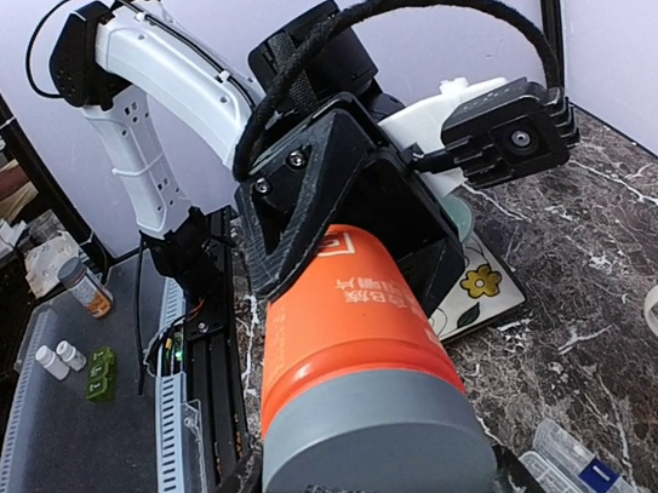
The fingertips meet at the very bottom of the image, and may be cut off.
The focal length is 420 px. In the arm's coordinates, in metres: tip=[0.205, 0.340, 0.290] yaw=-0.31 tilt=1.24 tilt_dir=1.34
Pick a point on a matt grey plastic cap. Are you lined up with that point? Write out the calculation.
Matt grey plastic cap: pixel (381, 460)
Where the gripper would land if it went straight down: (378, 469)
Offset right in the picture: about 0.006 m
Offset up in the picture: about -0.006 m, after correcting for the viewing angle (in raw pixels, the point is above the landing spot)
Picture right, in the arm's axes = (cos(yaw), sin(yaw)) = (cos(-0.31), sin(-0.31)) = (0.952, -0.305)
Picture up, in the arm's axes = (-sin(yaw), cos(yaw)) = (0.305, 0.952)
Move = offset right * picture right + offset up * picture up = 0.006 * (0.952, -0.305) + (-0.006) * (0.305, 0.952) = (0.004, -0.008) m
Goal = tip + move = (0.205, 0.340) + (0.004, -0.008) = (0.209, 0.332) m
Distance to move = sqrt(0.004^2 + (-0.008)^2) = 0.009 m
Lined up (within 0.02 m)? 0.009 < 0.02, so yes
